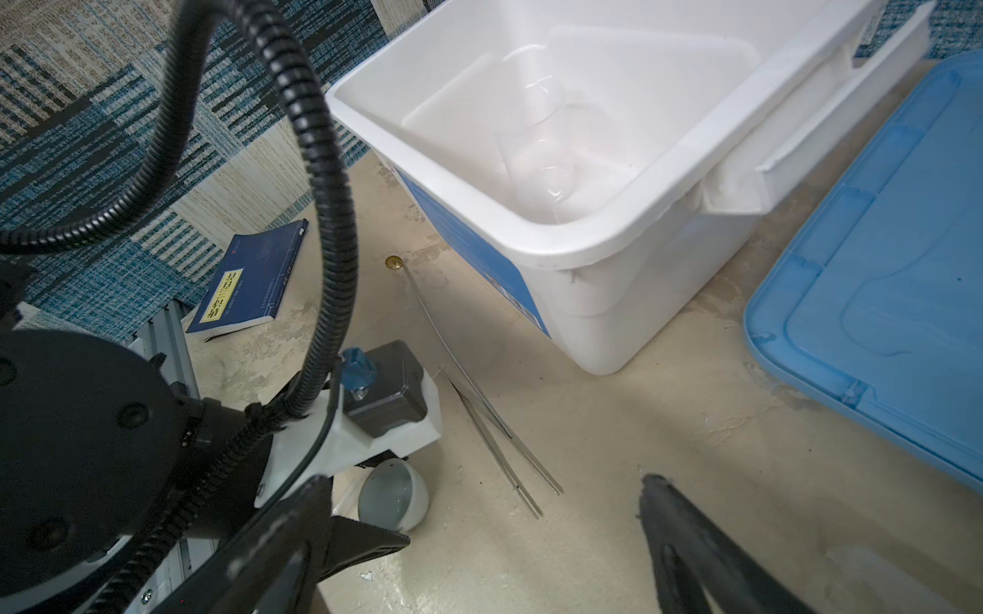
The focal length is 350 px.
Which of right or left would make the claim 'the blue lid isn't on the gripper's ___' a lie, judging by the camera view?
Right
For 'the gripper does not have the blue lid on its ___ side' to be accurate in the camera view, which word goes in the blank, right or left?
Left
